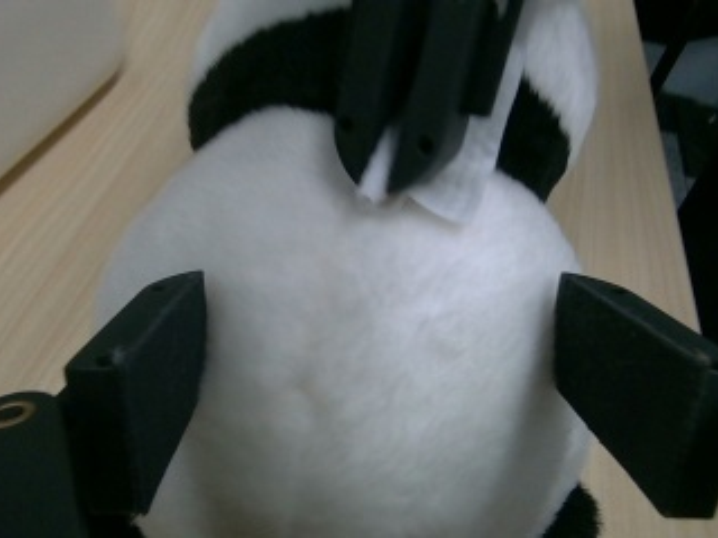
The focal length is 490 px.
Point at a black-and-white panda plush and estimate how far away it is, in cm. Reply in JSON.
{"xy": [387, 427], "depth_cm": 9.5}
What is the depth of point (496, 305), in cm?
10.2
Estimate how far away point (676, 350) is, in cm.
6.6
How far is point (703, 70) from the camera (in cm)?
130.4
